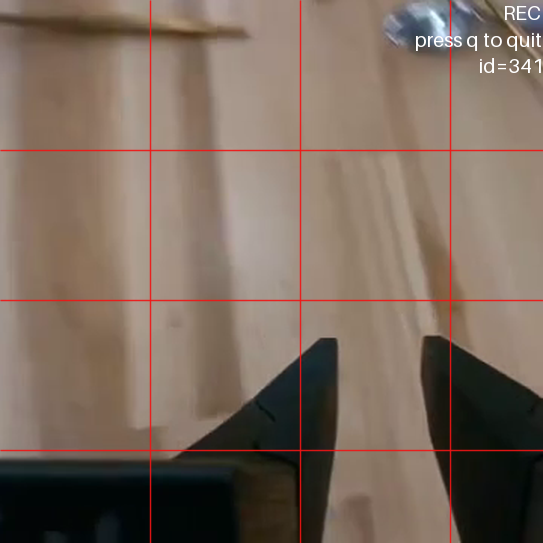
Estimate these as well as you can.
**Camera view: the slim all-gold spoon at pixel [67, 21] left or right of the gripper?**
Left.

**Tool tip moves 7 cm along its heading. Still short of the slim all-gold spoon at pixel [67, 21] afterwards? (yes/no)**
Yes.

